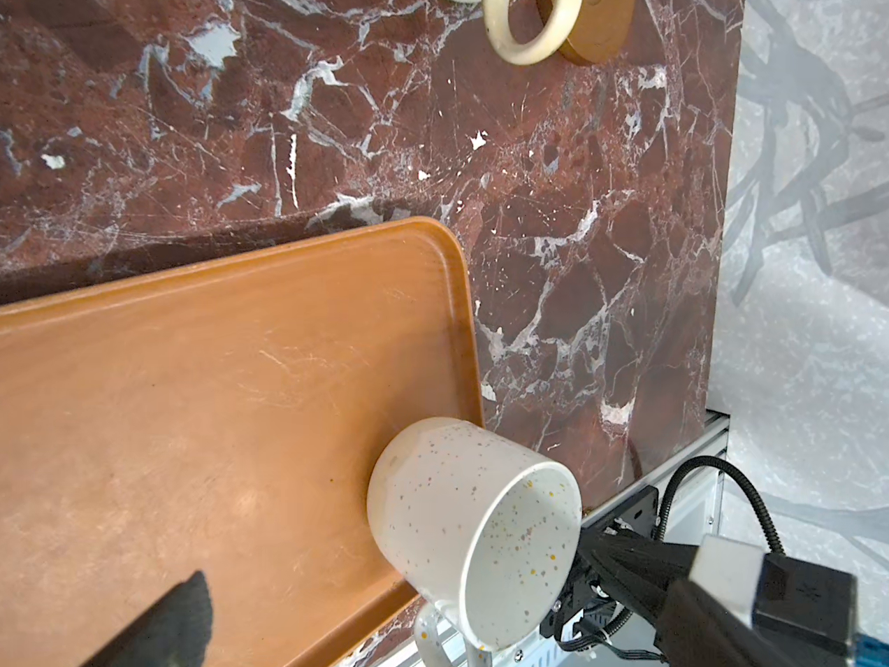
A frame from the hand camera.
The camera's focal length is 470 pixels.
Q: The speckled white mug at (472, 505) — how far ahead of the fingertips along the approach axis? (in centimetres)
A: Something like 9.8cm.
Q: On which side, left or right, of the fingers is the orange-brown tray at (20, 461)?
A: Left, that's it.
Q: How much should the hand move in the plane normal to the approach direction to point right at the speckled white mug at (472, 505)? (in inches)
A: Move 0.7in to the right and 2.8in down.
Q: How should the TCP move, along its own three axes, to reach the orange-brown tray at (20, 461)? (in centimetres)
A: Move the gripper 15.5cm to the left, 3.1cm down and 8.1cm forward.
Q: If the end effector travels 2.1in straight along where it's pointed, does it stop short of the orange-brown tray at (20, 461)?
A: Yes
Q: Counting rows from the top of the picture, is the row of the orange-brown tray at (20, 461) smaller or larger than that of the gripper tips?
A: The row number is smaller for the orange-brown tray at (20, 461).
